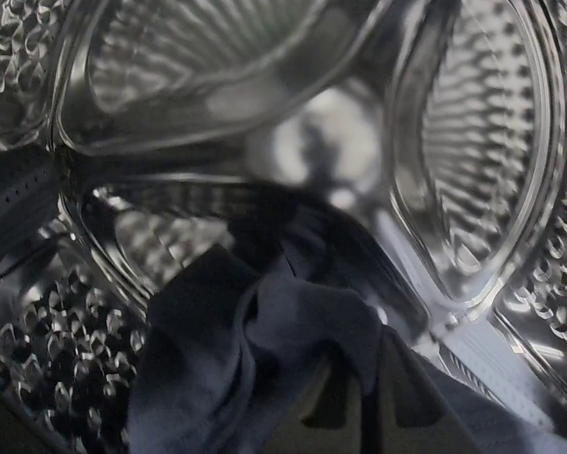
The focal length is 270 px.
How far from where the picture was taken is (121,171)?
224mm

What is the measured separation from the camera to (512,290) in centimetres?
21.2

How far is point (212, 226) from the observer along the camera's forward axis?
0.777 feet

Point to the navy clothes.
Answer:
(217, 368)

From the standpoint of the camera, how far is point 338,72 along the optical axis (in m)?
0.160

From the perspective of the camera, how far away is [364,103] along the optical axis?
0.168m

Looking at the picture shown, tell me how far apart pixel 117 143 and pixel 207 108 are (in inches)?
3.62

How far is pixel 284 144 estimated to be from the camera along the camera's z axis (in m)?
0.193

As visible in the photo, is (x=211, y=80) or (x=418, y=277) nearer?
(x=211, y=80)

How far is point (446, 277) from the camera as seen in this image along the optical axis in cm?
23.9

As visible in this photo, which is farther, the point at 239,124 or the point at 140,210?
the point at 140,210

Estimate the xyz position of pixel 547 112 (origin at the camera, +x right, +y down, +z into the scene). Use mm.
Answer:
(239, -102, 152)

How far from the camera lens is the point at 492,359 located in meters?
0.186

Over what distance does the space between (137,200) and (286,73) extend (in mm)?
170

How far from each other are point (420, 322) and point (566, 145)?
0.232 m

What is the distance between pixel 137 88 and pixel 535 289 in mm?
397

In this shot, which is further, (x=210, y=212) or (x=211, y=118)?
(x=210, y=212)

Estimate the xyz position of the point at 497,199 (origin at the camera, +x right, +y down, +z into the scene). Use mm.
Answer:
(213, -22, 211)
